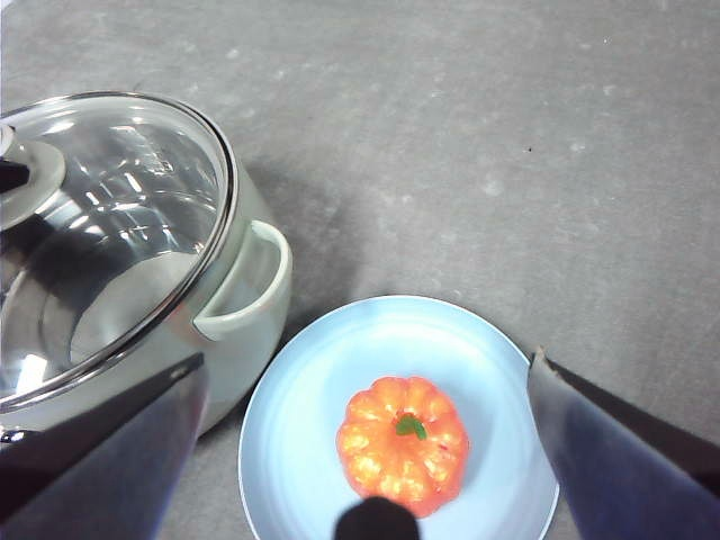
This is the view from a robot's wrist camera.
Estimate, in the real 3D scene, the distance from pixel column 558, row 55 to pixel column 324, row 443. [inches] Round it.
Approximately 18 inches.
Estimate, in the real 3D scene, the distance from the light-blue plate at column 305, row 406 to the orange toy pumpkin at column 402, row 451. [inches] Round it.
Approximately 4 inches.
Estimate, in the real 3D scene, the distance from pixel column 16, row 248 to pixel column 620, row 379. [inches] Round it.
Approximately 17 inches.
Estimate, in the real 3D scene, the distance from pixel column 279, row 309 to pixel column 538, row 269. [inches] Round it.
Approximately 8 inches.
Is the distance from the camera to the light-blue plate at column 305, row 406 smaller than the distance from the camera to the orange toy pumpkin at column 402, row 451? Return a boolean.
false
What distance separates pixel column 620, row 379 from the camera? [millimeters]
Close to 343 millimeters.
